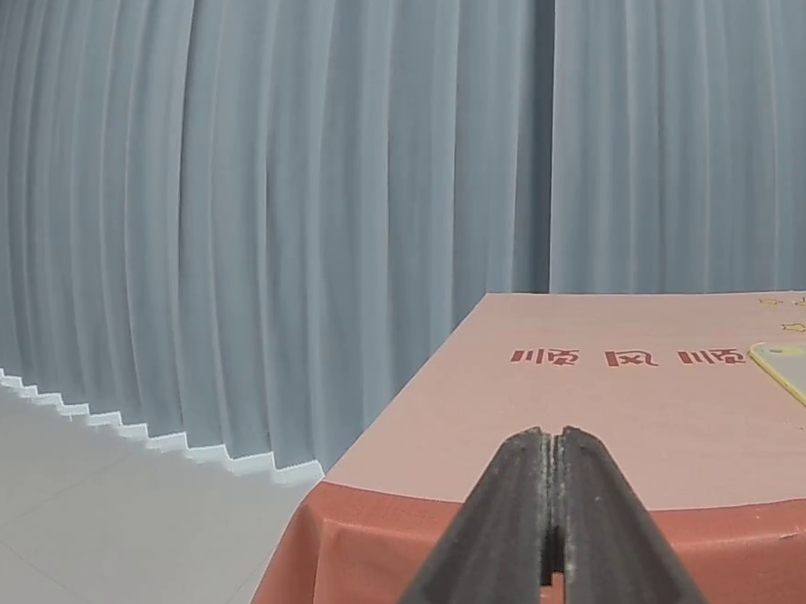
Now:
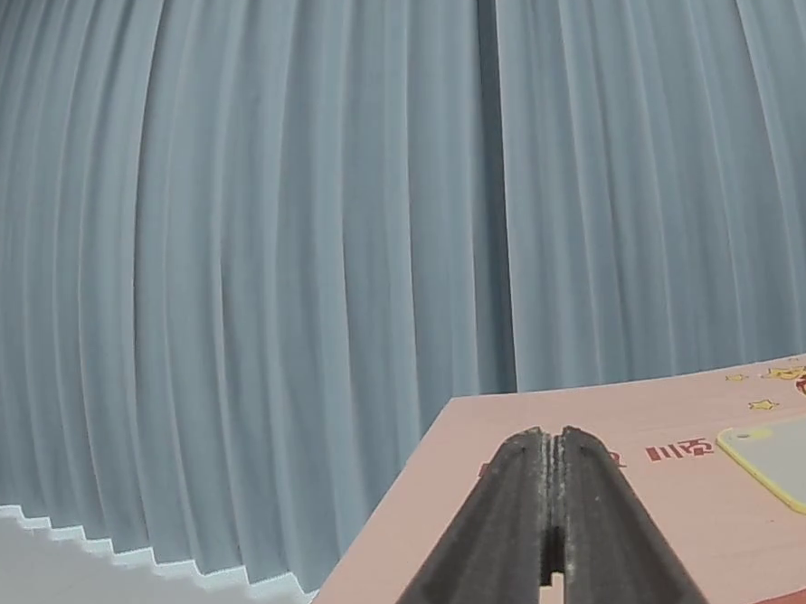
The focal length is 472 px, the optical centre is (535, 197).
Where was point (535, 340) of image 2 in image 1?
[571, 246]
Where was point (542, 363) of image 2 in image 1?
[576, 269]
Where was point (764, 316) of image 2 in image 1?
[802, 249]
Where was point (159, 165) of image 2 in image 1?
[208, 61]
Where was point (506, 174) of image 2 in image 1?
[555, 82]
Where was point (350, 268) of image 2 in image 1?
[394, 166]
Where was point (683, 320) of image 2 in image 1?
[719, 246]
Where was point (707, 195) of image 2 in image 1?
[758, 123]
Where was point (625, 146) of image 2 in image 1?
[679, 65]
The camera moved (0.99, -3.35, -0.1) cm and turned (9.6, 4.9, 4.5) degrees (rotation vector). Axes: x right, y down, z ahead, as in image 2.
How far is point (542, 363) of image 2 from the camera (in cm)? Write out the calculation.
Same point in image 1: (576, 269)
Lens distortion: small
Without the rotation = (576, 269) rotated by (-9.6, -4.9, -4.5) degrees = (545, 350)
Shift in y = 350 - 363 = -13 px
Pixels from centre = 350 - 197 = 153 px
Depth = (focal length * move down - pixels from centre * move ahead) / shift = (472 * (-3.35) - 153 * (-0.1)) / (-13) = (-1581.2 - (-15.3)) / (-13) = -1565.9 / (-13) = 120.5 cm
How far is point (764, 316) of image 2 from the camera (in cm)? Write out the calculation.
Same point in image 1: (802, 249)
Lens distortion: too large to triangulate
Estimated depth ~ 125.3 cm
